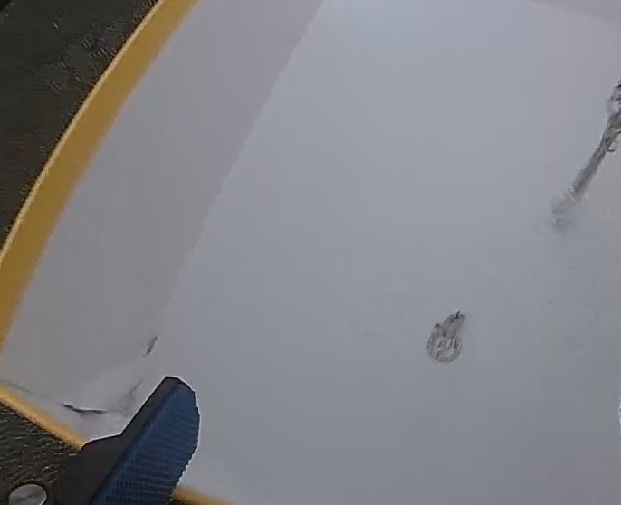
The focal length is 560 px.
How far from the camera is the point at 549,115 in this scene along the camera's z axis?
258 millimetres

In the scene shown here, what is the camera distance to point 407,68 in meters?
0.282

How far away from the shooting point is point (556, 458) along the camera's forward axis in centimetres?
19.0

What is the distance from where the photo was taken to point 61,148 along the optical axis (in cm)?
15.2

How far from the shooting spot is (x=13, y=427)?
0.750 ft

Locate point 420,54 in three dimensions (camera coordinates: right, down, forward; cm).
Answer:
(5.8, -10.8, 28.5)

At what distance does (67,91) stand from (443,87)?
0.752 feet

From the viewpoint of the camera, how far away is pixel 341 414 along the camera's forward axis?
8.29 inches

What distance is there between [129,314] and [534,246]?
6.80 inches

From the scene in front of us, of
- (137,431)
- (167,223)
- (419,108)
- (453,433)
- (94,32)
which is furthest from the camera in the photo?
(94,32)

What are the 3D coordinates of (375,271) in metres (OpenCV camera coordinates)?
(0.027, 0.008, 0.235)

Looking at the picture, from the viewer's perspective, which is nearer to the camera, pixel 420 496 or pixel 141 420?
pixel 141 420

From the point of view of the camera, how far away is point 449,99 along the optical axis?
27.0cm

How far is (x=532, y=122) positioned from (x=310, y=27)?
0.138 meters

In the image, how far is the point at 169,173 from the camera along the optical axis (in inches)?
8.45

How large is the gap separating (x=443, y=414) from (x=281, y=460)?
0.065 metres

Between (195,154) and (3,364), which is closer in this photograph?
(3,364)

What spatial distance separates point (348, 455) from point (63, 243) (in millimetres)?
128

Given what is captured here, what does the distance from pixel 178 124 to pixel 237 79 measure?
48 mm

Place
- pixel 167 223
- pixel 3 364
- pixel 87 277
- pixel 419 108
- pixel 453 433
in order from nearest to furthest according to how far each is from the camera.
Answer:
pixel 3 364 → pixel 87 277 → pixel 453 433 → pixel 167 223 → pixel 419 108

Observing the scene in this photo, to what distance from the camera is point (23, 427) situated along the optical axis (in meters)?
0.228

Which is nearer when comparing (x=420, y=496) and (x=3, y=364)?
(x=3, y=364)

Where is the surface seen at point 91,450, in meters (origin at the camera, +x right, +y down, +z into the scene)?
(-0.039, 0.034, 0.088)
